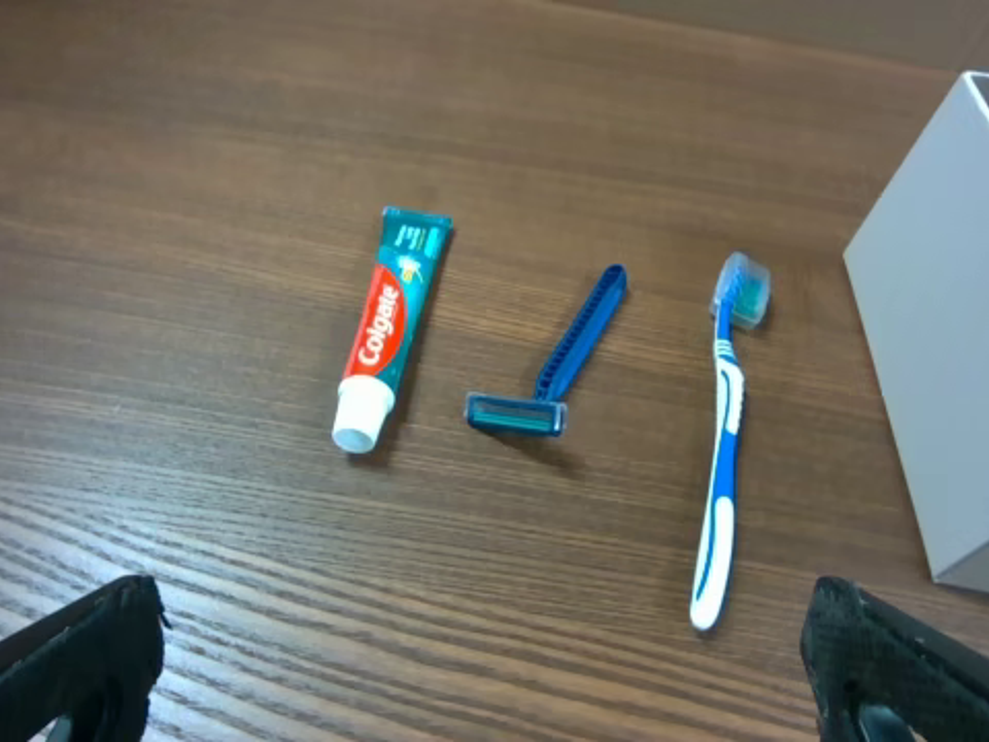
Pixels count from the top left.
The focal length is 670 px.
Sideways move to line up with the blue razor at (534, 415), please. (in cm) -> right by 1.8 centimetres
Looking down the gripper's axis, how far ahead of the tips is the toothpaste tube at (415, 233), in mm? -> 247 millimetres
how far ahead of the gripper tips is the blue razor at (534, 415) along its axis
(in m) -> 0.153 metres
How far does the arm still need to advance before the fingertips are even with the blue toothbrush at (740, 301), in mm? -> 225 millimetres
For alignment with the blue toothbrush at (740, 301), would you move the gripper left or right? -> right
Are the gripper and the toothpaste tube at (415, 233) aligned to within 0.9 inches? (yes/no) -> no
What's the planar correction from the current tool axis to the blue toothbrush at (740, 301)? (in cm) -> right by 11.8 centimetres, then down by 3.6 centimetres
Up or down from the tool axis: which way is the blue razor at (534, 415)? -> down
